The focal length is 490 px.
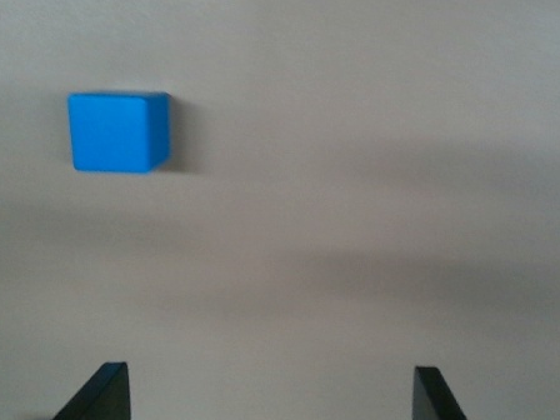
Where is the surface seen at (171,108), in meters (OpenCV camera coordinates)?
(-0.077, -0.073, 0.349)

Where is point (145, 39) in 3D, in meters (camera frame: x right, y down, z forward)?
(-0.092, -0.118, 0.336)

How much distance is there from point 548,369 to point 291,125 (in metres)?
0.298

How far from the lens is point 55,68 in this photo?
346 millimetres

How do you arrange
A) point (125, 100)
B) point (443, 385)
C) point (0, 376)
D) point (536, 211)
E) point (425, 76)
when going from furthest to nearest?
point (0, 376) > point (536, 211) > point (425, 76) > point (125, 100) > point (443, 385)

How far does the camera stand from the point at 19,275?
0.397m

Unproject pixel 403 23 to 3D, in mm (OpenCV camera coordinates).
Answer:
(84, -127, 322)

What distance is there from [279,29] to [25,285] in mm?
284

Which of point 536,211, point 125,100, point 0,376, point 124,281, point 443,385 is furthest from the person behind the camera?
point 0,376

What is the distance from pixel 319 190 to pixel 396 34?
0.403 ft

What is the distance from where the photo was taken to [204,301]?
0.395m

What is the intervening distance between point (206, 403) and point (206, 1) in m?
0.324

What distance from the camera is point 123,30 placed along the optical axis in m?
0.335

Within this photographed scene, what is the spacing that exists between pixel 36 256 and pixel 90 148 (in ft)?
0.434

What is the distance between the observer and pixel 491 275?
0.374 m

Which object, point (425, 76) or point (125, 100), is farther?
point (425, 76)

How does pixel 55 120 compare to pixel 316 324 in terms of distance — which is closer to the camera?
pixel 55 120

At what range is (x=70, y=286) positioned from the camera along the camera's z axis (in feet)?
1.304

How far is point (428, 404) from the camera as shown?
12.6cm

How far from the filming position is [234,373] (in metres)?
0.414

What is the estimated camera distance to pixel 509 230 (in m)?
0.362

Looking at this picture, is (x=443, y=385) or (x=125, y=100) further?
(x=125, y=100)

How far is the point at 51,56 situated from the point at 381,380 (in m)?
0.358
